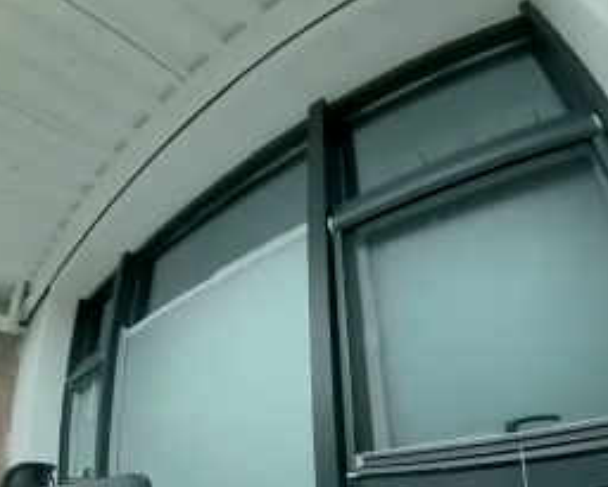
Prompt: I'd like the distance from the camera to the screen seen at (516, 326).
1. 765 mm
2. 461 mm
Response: 1

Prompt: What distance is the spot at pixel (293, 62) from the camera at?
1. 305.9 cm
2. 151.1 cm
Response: 2

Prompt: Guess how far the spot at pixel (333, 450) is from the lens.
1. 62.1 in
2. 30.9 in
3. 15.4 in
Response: 2

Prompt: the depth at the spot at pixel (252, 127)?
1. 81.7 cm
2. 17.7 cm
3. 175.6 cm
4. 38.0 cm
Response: 3

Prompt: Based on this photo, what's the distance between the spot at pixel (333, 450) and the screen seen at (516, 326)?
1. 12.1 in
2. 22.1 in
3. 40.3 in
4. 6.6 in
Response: 2

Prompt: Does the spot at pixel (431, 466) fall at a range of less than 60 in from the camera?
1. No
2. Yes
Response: 2

